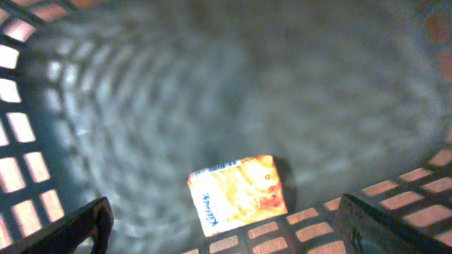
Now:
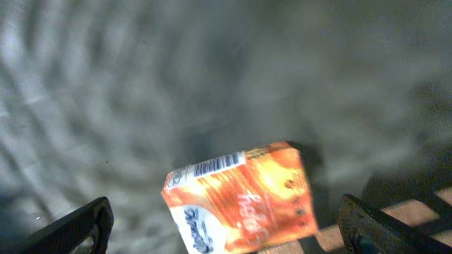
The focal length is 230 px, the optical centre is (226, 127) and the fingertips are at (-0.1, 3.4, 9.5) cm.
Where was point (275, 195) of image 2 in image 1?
[258, 184]
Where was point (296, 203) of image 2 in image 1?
[271, 190]
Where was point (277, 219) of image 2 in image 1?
[260, 200]
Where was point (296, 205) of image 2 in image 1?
[272, 191]
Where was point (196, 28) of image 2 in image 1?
[214, 83]
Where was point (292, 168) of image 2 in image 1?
[269, 167]
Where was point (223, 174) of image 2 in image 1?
[227, 170]
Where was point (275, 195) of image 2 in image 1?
[259, 184]
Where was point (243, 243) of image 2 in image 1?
[238, 216]
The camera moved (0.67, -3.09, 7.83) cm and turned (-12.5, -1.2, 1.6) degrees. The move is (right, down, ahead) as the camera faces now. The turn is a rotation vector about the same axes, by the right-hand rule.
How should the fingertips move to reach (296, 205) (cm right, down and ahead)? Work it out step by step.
In image 1: (272, 191)
Lens distortion: small
Without the rotation = (272, 191) rotated by (12.5, 1.2, -1.6) degrees = (276, 138)
Shift in y = 138 - 205 = -67 px
Pixels from centre = 138 - 127 = 11 px
Depth = (focal length · move down - pixels from centre · move ahead) / shift = (230 · (-3.09) - 11 · 7.83) / (-67) = (-710.7 - 86.13) / (-67) = -796.83 / (-67) = 11.9 cm
Right of the camera = (x - centre x) · depth / focal length = (296 - 226) · 11.9 / 230 = 3.6 cm
Down from the camera = (y - centre y) · depth / focal length = (205 - 127) · 11.9 / 230 = 4.0 cm
Offset = (right, down, depth) - fingertips = (3.6, 4.0, 11.9) - (-0.1, 3.4, 9.5) = (3.7, 0.6, 2.4) cm
Between the fingers? no
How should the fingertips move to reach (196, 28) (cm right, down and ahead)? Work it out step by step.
In image 1: (214, 83)
Lens distortion: small
Without the rotation = (214, 83) rotated by (12.5, 1.2, -1.6) degrees = (216, 28)
Shift in x = 216 - 196 = 20 px
Pixels from centre = 216 - 226 = -10 px
Depth = (focal length · move right - pixels from centre · move ahead) / shift = (230 · 0.67 - (-10) · 7.83) / 20 = (154.1 - (-78.3)) / 20 = 232.4 / 20 = 11.6 cm
Right of the camera = (x - centre x) · depth / focal length = (196 - 226) · 11.6 / 230 = -1.5 cm
Down from the camera = (y - centre y) · depth / focal length = (28 - 127) · 11.6 / 230 = -5.0 cm
Offset = (right, down, depth) - fingertips = (-1.5, -5.0, 11.6) - (-0.1, 3.4, 9.5) = (-1.4, -8.4, 2.1) cm
Between the fingers? no
